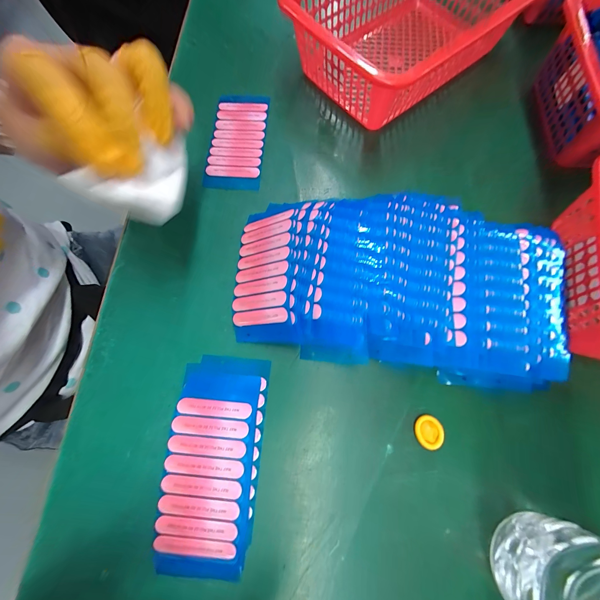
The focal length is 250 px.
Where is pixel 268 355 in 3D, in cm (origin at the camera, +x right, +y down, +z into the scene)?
(-2.5, 4.4, 20.0)

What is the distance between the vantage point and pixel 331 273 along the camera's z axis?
0.178 meters

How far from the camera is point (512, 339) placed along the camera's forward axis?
6.69 inches

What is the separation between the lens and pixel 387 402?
7.44 inches

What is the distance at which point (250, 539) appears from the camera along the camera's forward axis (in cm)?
16.8

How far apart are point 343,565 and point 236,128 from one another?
37.2 cm

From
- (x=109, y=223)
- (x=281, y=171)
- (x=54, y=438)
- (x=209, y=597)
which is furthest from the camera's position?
(x=109, y=223)

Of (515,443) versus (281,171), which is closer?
(515,443)

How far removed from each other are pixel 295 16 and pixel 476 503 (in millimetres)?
403

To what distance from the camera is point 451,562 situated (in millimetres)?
164

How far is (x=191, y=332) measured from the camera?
0.667 feet

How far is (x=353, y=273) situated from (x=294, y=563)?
0.194 meters

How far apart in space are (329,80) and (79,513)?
16.18 inches

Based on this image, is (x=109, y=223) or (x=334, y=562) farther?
(x=109, y=223)

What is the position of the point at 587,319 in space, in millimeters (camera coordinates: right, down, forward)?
(191, 13, 169)

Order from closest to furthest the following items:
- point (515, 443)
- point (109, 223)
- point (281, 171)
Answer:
point (515, 443), point (281, 171), point (109, 223)

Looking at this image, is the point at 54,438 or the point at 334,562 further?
the point at 54,438

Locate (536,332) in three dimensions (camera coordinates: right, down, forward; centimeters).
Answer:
(16.0, 2.2, 17.1)

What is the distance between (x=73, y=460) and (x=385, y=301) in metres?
0.248

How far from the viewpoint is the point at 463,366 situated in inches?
6.72

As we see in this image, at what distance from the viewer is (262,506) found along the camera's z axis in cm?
17.4

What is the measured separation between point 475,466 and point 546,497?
4.6 cm

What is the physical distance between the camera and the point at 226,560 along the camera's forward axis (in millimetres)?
158
